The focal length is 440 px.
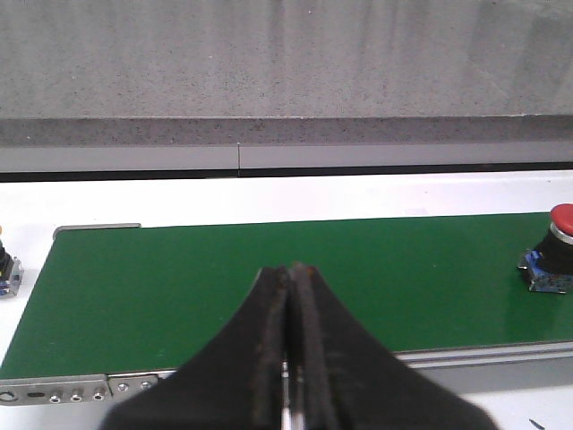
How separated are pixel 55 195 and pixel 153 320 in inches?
11.65

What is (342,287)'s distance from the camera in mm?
375

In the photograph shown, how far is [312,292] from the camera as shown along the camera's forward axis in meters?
0.098

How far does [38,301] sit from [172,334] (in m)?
0.114

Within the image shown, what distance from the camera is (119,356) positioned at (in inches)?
12.47

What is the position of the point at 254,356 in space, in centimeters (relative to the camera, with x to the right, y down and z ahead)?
(-0.5, 2.7, 7.2)

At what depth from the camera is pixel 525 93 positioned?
625 mm

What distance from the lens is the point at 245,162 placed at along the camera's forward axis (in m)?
0.593

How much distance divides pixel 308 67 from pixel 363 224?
31.7 cm

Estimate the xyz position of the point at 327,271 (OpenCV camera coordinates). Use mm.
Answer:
(35, 68, 388)

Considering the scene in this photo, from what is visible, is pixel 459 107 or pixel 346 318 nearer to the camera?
pixel 346 318

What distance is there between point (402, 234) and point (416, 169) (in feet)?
0.732

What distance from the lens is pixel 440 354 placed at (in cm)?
33.4

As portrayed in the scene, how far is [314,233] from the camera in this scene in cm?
42.6

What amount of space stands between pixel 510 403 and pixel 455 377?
46mm

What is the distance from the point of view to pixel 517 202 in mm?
584

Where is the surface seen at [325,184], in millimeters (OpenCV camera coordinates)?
(52, -14, 596)

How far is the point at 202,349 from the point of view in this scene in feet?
0.247

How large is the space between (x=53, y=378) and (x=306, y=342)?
290 millimetres

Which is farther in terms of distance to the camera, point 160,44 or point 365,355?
point 160,44

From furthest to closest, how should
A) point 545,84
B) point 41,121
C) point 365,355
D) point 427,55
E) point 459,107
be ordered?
point 427,55
point 545,84
point 459,107
point 41,121
point 365,355

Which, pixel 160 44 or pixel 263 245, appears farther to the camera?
pixel 160 44

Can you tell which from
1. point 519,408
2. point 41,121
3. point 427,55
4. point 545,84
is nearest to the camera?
point 519,408
